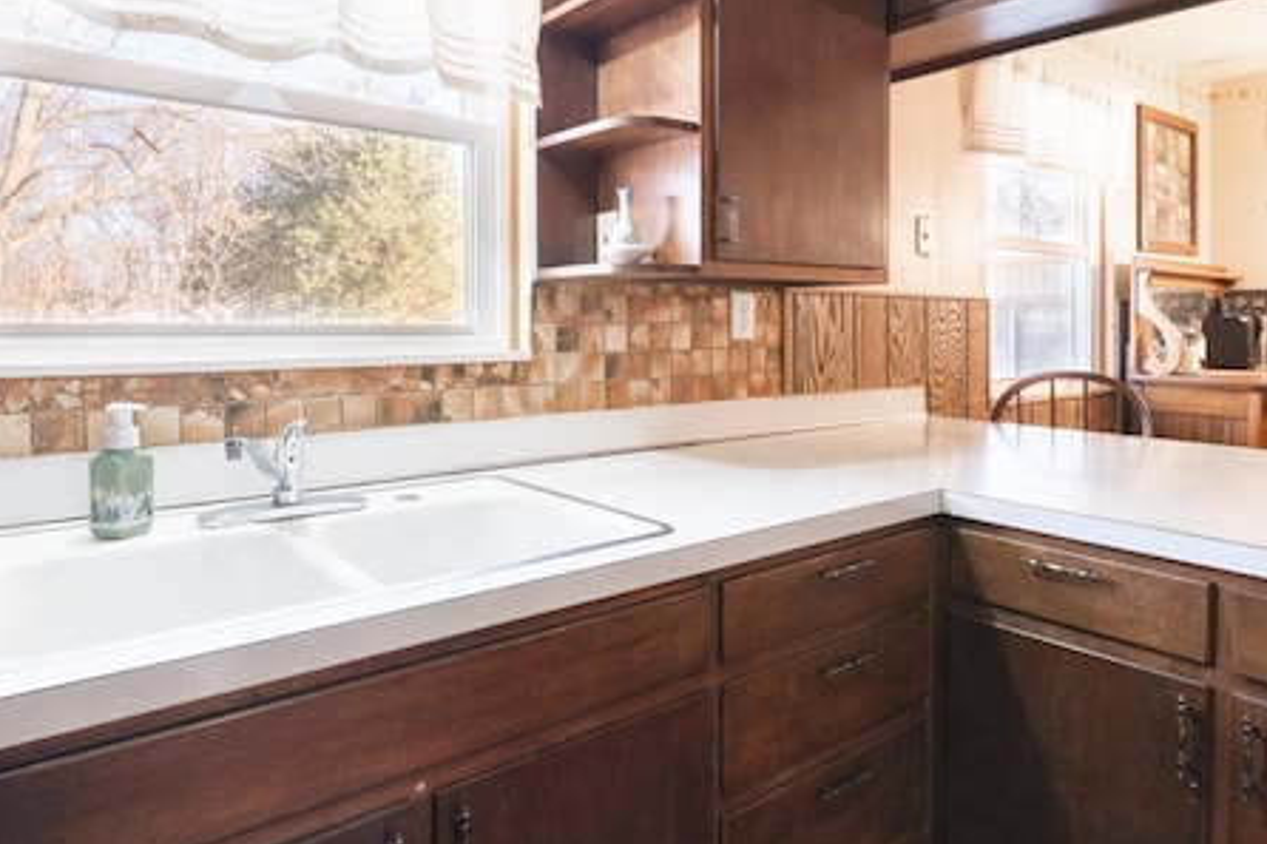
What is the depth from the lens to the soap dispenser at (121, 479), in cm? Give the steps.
Edges: (121, 401), (121, 539)
Physical span across the view ≈ 18.9 cm
Apparent span = 539 − 401 = 138 px
Focal length ≈ 860 px
Distance = focal length × physical span ÷ apparent span = 860 × 18.9 ÷ 138 = 117.8 cm
